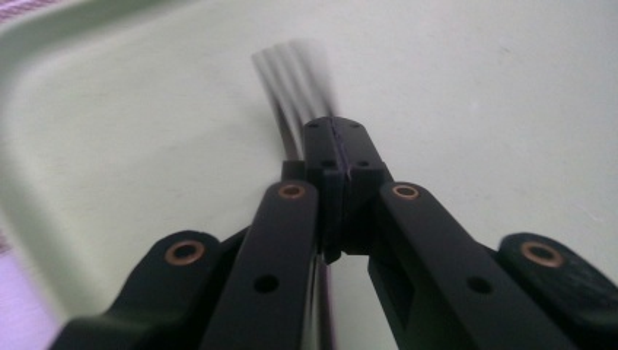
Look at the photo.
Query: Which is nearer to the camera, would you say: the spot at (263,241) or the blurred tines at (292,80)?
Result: spot at (263,241)
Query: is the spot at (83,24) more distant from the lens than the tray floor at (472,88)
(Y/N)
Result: N
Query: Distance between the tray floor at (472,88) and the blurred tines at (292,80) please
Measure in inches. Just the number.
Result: 3.4
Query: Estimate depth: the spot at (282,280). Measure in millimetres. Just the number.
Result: 54
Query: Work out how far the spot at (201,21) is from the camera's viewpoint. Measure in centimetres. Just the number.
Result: 12.2
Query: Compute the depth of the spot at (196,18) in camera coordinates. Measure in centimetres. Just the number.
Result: 12.2
